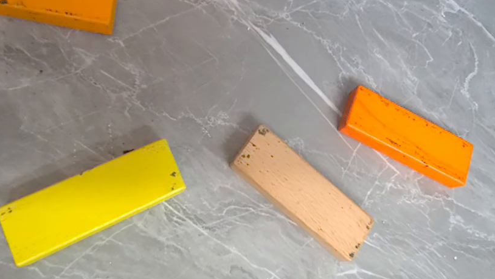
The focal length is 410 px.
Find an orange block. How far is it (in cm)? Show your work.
Position in the image: (395, 131)
Opposite edges: (347, 106), (468, 169)
Size in the image = √((468 − 347)² + (169 − 106)²) = 136 px
Actual size ≈ 9.1 cm
Depth = focal length × actual size ÷ size in the image = 410 × 9.1 ÷ 136 = 27.4 cm
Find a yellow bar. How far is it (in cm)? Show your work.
Position in the image: (70, 210)
Opposite edges: (79, 174), (102, 229)
Size in the image = √((102 − 79)² + (229 − 174)²) = 60 px
Actual size ≈ 2.9 cm
Depth = focal length × actual size ÷ size in the image = 410 × 2.9 ÷ 60 = 19.8 cm
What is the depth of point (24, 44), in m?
0.233
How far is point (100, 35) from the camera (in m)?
0.244
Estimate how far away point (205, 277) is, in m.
0.233
